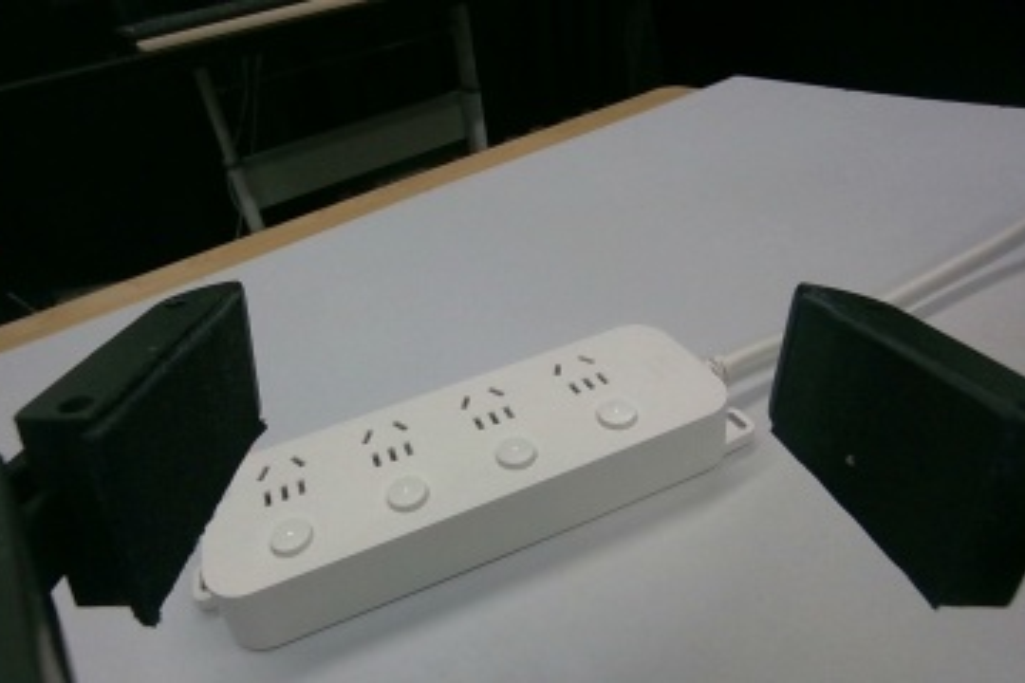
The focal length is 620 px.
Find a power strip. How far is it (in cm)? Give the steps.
Position in the image: (462, 462)
Endpoints: (201, 577), (713, 370)
Size in the image = √((713 - 201)² + (577 - 370)²) = 552 px
Real size ≈ 20.5 cm
Distance from the camera = focal length × real size / size in the image = 620 × 20.5 / 552 = 23.0 cm
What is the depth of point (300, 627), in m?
0.213
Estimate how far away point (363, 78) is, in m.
2.124
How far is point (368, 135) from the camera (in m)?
1.802
